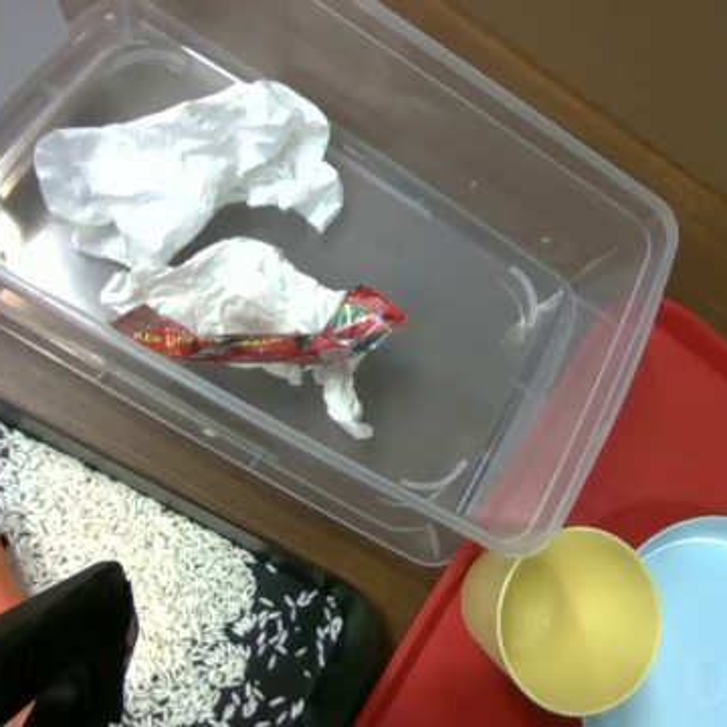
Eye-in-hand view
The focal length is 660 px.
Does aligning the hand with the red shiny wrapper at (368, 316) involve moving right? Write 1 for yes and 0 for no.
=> 0
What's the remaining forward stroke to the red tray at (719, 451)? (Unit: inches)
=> That'd be 11.0 inches.
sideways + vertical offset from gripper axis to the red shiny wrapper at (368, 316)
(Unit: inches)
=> Aligning the claw with the red shiny wrapper at (368, 316) in the gripper frame takes 1.6 inches left and 1.6 inches down.
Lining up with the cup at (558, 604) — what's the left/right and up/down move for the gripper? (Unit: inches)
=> Needs 2.1 inches right and 7.7 inches down to point at the cup at (558, 604).
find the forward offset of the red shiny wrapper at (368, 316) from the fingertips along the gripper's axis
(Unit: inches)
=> 8.4 inches.
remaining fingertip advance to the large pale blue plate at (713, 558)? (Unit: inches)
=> Something like 9.1 inches.
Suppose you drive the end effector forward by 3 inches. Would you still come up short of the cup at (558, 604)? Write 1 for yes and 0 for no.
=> 1
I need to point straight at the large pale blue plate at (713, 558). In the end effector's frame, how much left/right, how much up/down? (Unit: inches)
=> The alignment correction needed for the large pale blue plate at (713, 558) in the tool frame is 6.1 inches right and 8.1 inches down.
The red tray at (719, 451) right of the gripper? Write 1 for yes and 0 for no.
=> 1
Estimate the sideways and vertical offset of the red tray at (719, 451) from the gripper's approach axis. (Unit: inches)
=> Aligning the claw with the red tray at (719, 451) in the end effector's frame takes 6.6 inches right and 6.3 inches down.
